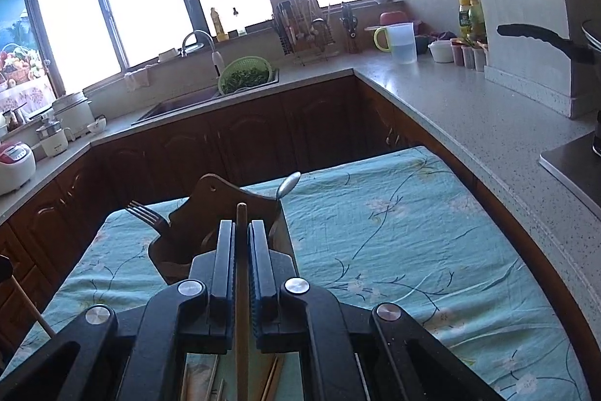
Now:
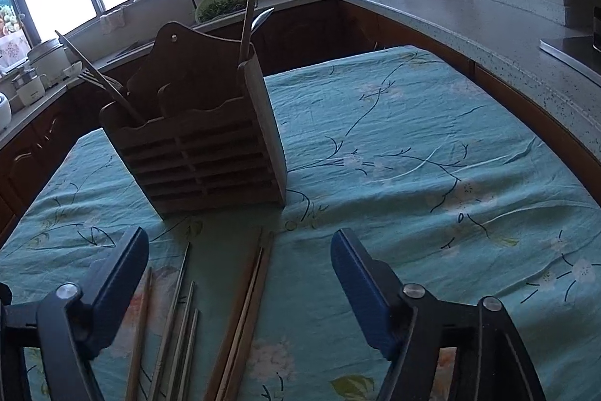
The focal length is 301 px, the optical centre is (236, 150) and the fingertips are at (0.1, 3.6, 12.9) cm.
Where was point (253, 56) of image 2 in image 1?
[280, 214]
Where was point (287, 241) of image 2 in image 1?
[296, 353]
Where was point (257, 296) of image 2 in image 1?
[271, 393]
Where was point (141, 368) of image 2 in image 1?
out of view
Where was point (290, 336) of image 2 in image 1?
out of view
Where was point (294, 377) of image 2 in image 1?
out of view
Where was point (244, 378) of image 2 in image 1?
out of view
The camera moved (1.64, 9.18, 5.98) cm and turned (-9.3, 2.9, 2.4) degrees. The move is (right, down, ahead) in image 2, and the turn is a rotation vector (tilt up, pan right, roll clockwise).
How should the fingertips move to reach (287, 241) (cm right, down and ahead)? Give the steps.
Same point in image 1: (296, 353)
Lens distortion: too large to triangulate
Depth by eye: about 22.8 cm
Right of the camera: about 4.0 cm
Down from the camera: about 7.2 cm
Offset = (right, down, depth) - fingertips = (4.0, 7.2, 22.8) - (0.1, 3.6, 12.9) = (3.9, 3.6, 9.9) cm
Between the fingers? no
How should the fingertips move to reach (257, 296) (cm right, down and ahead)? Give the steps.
Same point in image 1: (271, 393)
Lens distortion: too large to triangulate
Depth by eye: about 19.5 cm
Right of the camera: about 1.4 cm
Down from the camera: about 10.3 cm
Offset = (right, down, depth) - fingertips = (1.4, 10.3, 19.5) - (0.1, 3.6, 12.9) = (1.3, 6.7, 6.6) cm
Between the fingers? no
